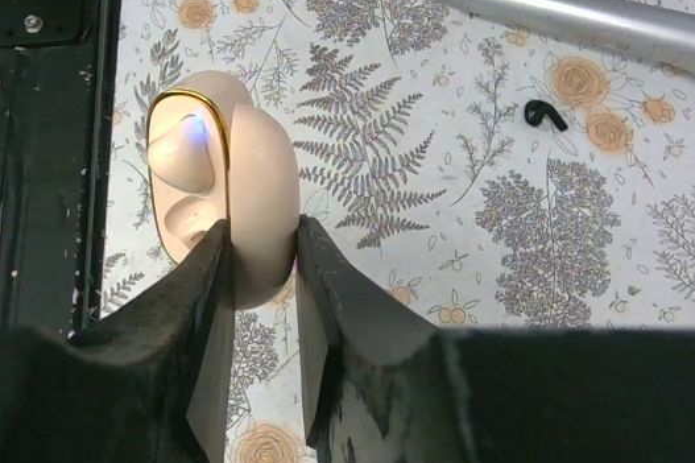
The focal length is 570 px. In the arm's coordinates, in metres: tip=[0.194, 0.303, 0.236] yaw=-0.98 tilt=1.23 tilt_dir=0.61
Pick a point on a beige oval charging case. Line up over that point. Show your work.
Beige oval charging case: pixel (222, 160)
Where the gripper would land: (264, 230)
Offset right in the picture: about -0.008 m
Offset up in the picture: about 0.013 m
Picture right, in the arm's axes = (cos(yaw), sin(yaw)) = (cos(-0.98), sin(-0.98)) = (0.557, -0.830)
Picture up, in the arm's axes = (-sin(yaw), cos(yaw)) = (0.830, 0.557)
Move = offset right * picture right + offset up * picture up = -0.008 * (0.557, -0.830) + 0.013 * (0.830, 0.557) = (0.006, 0.014) m
Goal = tip + move = (0.194, 0.303) + (0.006, 0.014) = (0.200, 0.317) m
Distance to move = sqrt(0.006^2 + 0.014^2) = 0.015 m
Lined up to begin with (within 0.02 m)? 0.015 < 0.02, so yes
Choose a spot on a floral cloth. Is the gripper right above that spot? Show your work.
Floral cloth: pixel (656, 206)
Where the gripper would land: (264, 230)
Offset right in the picture: about 0.235 m
Offset up in the picture: about 0.065 m
Picture right, in the arm's axes = (cos(yaw), sin(yaw)) = (cos(-0.98), sin(-0.98)) = (0.557, -0.830)
Picture up, in the arm's axes = (-sin(yaw), cos(yaw)) = (0.830, 0.557)
Move = offset right * picture right + offset up * picture up = 0.235 * (0.557, -0.830) + 0.065 * (0.830, 0.557) = (0.185, -0.159) m
Goal = tip + move = (0.194, 0.303) + (0.185, -0.159) = (0.379, 0.144) m
Distance to move = sqrt(0.185^2 + (-0.159)^2) = 0.244 m
Lined up (within 0.02 m)? 0.244 >= 0.02, so no
